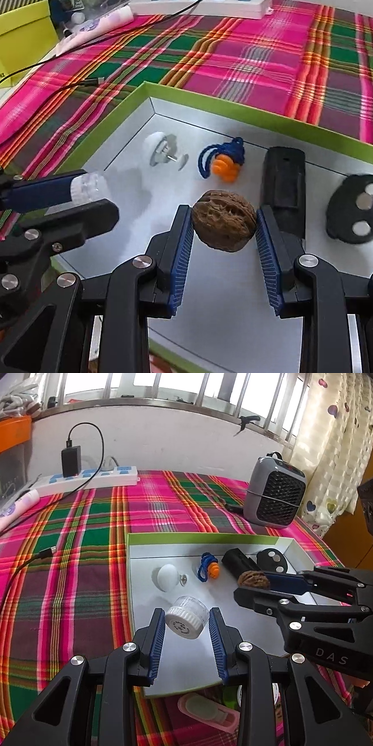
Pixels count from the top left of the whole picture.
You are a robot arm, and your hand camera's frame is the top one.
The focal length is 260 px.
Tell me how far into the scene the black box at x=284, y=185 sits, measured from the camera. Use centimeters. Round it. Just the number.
14

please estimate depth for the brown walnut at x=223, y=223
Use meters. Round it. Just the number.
0.10

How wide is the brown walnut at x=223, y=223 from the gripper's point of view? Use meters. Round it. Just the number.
0.03

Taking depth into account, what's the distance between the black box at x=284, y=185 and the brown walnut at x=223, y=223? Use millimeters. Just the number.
51

